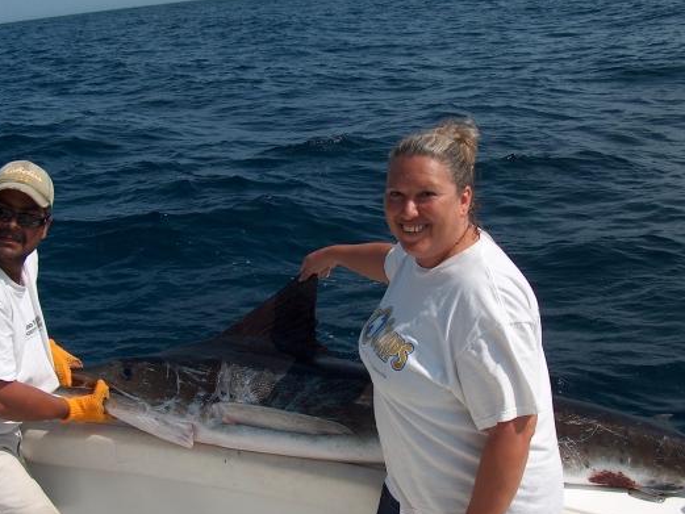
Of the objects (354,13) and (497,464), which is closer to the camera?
(497,464)

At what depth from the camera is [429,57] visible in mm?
20503

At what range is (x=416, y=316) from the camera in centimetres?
176

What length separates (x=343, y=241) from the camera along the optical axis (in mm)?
7514

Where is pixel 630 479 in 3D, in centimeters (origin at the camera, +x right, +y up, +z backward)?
(95, -73, -248)

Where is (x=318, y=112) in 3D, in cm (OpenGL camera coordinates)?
(-43, 264, -1390)

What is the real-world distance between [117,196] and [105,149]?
2905mm

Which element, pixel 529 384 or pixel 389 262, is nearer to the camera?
pixel 529 384

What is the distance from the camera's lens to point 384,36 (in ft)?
89.2

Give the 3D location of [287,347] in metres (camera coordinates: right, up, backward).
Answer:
(-0.22, -0.35, -2.95)

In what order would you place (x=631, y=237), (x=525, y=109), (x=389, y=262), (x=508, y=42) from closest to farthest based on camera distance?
(x=389, y=262) < (x=631, y=237) < (x=525, y=109) < (x=508, y=42)

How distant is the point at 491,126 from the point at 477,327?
10622 mm

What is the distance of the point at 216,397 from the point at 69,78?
2051 cm

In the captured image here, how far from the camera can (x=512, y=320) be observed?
1.60 m

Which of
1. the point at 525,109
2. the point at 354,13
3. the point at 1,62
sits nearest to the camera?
the point at 525,109

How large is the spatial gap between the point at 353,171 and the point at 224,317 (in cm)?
447

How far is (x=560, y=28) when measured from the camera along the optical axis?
82.3 ft

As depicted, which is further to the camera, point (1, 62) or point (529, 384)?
point (1, 62)

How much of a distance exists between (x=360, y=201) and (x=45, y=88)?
536 inches

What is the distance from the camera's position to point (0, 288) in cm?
231

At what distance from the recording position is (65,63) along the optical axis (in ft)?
83.3

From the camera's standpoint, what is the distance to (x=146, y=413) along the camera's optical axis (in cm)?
269

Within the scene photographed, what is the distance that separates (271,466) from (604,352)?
10.6ft
